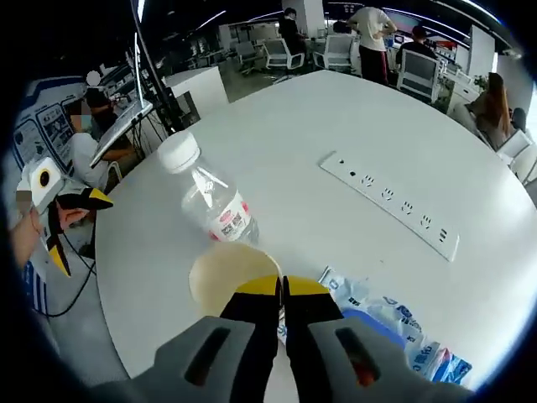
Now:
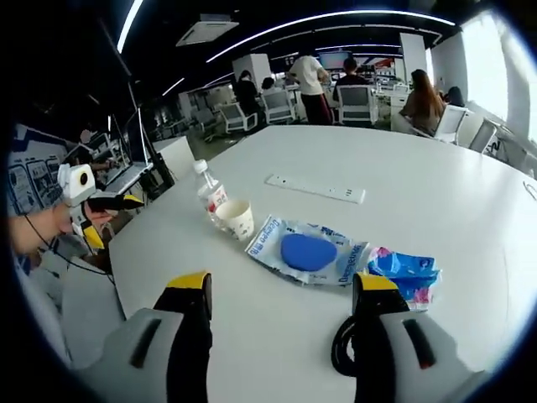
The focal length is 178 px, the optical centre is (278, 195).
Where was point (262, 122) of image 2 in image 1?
[308, 63]
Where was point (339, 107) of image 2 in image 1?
[400, 71]
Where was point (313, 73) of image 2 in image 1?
[379, 26]
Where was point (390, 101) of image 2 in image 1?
[452, 86]
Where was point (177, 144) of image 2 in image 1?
[206, 75]
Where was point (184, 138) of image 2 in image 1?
[215, 68]
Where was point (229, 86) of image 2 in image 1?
[276, 23]
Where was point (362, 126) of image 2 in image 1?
[420, 100]
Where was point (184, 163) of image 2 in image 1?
[212, 94]
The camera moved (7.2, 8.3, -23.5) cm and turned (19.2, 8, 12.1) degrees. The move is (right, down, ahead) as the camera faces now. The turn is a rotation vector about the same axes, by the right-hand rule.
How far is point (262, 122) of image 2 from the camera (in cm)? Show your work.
Match in image 1: (308, 63)
Lens distortion: too large to triangulate
Estimated depth ≈ 325.6 cm
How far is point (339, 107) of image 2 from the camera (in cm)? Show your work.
Match in image 1: (400, 71)
Lens distortion: too large to triangulate
Estimated depth ≈ 215.4 cm
